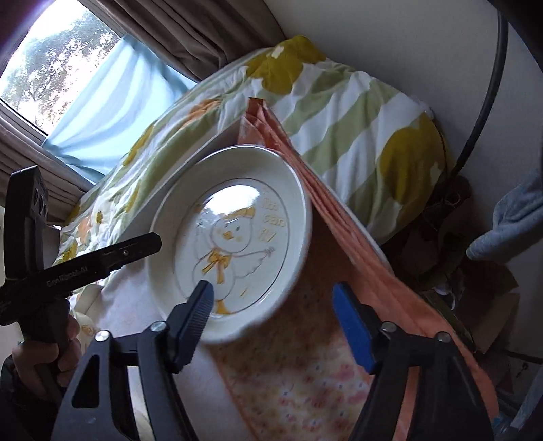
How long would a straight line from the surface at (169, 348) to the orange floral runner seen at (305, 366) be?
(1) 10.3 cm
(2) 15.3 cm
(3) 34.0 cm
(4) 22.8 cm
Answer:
1
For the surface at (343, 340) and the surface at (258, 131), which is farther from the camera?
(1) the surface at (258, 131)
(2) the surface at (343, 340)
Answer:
1
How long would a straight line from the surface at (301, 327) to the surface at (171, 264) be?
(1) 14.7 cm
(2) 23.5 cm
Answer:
1
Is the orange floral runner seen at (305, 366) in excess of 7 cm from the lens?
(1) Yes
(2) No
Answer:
1
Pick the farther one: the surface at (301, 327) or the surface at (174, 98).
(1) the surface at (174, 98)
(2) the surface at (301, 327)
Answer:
1
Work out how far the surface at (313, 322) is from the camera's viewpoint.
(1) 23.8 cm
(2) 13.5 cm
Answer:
2
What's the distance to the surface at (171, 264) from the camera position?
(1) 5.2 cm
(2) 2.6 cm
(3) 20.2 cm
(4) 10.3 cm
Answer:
3
